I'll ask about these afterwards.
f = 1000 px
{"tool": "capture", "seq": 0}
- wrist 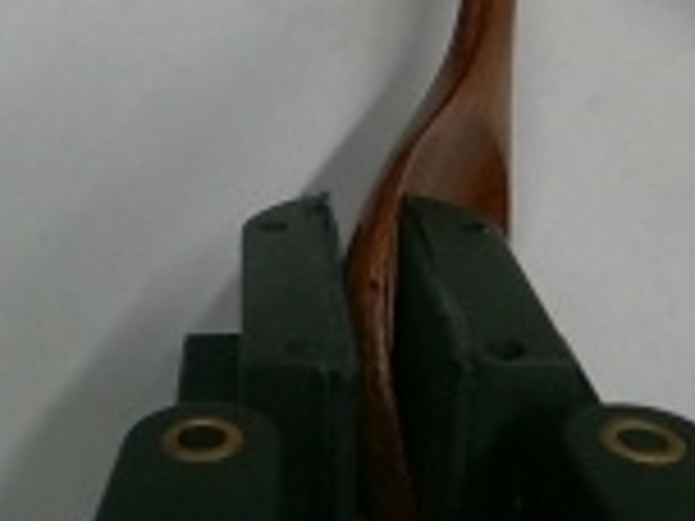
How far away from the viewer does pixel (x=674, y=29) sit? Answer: Pixel (x=674, y=29) sits about 158 mm away.
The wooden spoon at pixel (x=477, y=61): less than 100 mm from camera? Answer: No.
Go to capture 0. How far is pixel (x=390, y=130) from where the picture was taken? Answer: 143 mm, roughly.
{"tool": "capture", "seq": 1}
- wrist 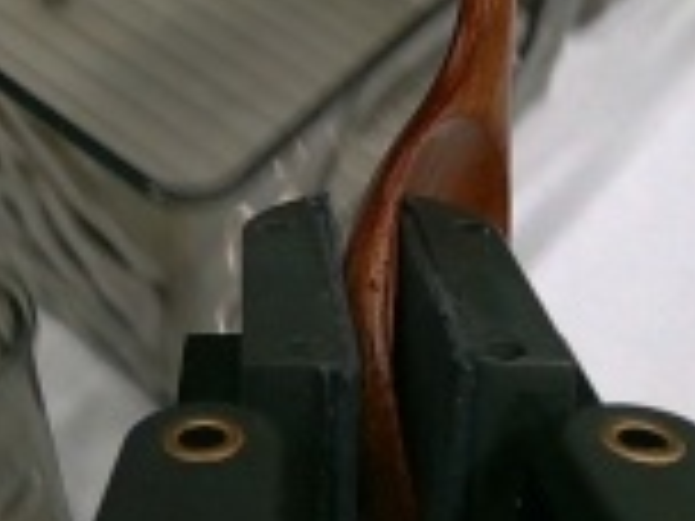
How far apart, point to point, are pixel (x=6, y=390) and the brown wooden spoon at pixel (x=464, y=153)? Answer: Roughly 70 mm in a straight line.
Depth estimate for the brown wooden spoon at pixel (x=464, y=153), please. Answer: Roughly 124 mm from the viewpoint.
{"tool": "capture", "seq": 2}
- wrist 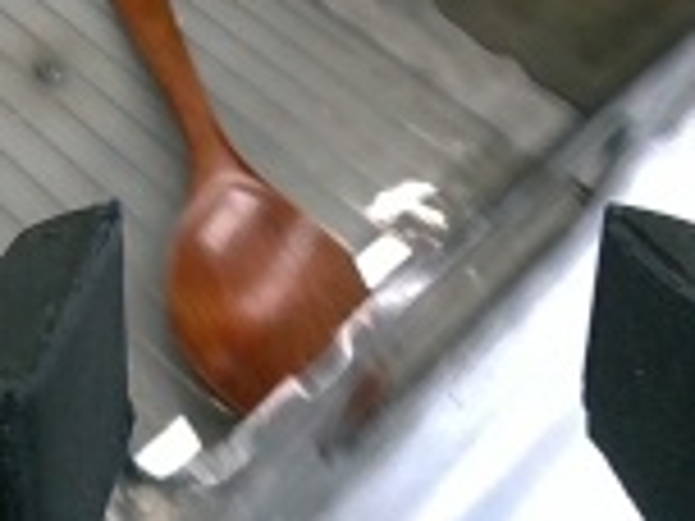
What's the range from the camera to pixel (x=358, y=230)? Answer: About 237 mm from the camera.
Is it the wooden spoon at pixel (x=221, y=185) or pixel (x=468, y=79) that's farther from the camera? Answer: The farther one is pixel (x=468, y=79).
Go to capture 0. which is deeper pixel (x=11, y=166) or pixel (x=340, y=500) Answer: Pixel (x=11, y=166), I'd say.
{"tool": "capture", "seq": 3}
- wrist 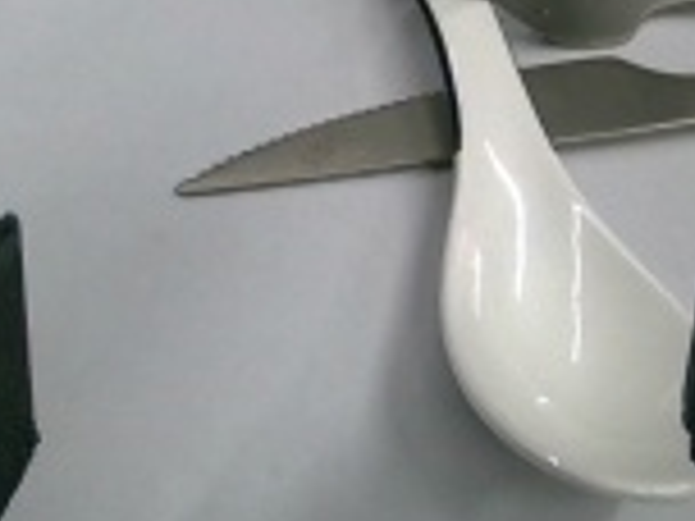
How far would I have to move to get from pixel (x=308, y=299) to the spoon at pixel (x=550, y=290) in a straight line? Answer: The distance is about 39 mm.
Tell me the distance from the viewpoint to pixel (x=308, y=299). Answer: 166 mm or so.
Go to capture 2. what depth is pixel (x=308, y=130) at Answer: Approximately 253 mm.
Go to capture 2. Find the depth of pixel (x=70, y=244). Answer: It's about 92 mm away.
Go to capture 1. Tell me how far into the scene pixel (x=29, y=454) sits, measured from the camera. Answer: About 155 mm from the camera.
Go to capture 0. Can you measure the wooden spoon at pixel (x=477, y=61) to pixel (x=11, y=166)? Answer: roughly 66 mm
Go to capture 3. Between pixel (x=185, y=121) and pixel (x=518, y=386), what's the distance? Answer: It's about 78 mm.
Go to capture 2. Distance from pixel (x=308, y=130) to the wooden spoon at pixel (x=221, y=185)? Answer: Best guess: 40 mm.
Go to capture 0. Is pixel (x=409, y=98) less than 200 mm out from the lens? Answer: Yes.
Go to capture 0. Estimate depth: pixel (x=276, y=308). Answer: 87 mm.
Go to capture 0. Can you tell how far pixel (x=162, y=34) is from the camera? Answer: Roughly 145 mm.
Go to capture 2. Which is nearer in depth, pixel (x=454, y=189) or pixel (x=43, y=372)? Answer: That would be pixel (x=43, y=372).
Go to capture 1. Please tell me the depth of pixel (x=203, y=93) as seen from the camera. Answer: It's about 272 mm away.
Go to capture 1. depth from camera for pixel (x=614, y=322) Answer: 244 mm.
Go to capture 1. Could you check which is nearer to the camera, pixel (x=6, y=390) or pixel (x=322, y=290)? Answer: Pixel (x=322, y=290) is nearer the lens.
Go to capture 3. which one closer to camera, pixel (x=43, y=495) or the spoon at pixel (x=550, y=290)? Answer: Looks like pixel (x=43, y=495).
